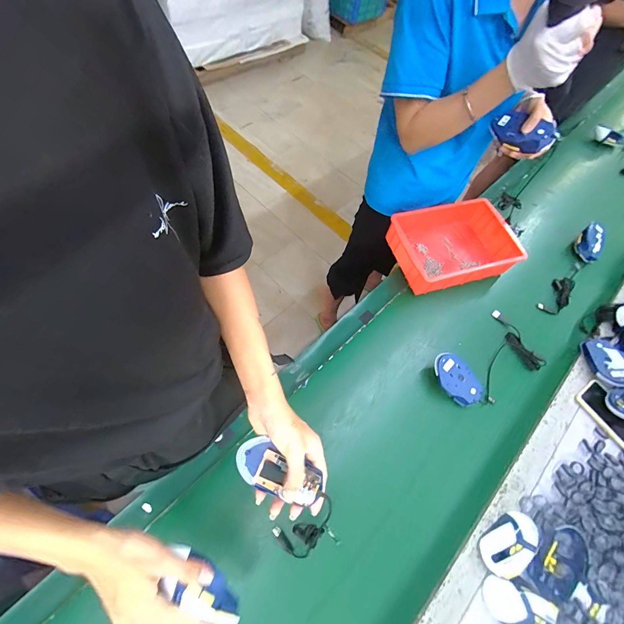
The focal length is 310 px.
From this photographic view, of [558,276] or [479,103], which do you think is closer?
[479,103]

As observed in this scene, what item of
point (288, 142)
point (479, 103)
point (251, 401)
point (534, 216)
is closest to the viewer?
point (251, 401)

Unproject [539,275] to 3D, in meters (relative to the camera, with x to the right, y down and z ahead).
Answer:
(0.607, -0.098, 0.828)

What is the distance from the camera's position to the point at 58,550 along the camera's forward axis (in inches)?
12.80

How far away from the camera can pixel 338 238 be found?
1.745 m

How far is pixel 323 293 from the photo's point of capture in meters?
1.549

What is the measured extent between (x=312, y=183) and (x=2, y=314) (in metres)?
1.992

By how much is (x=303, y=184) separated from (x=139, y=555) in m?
1.933

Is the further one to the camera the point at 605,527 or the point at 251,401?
the point at 605,527

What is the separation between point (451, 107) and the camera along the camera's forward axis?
1.873 feet

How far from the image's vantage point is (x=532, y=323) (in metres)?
0.750

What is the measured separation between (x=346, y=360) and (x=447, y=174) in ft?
1.781

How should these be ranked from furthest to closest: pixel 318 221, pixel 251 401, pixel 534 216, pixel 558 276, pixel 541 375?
pixel 318 221, pixel 534 216, pixel 558 276, pixel 541 375, pixel 251 401

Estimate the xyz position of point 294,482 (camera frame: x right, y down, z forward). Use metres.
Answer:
(-0.020, 0.194, 0.353)

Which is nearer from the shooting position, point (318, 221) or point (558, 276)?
point (558, 276)

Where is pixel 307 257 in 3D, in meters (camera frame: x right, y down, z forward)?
(-0.022, -0.285, 1.635)

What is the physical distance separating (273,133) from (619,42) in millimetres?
1673

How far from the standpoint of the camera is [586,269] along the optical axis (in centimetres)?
84.6

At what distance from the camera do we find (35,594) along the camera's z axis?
0.485 metres

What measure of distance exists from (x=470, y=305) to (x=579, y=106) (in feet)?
3.134

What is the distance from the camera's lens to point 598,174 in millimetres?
1058

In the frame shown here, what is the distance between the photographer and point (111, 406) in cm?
25.5

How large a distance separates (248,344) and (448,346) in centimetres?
50.8
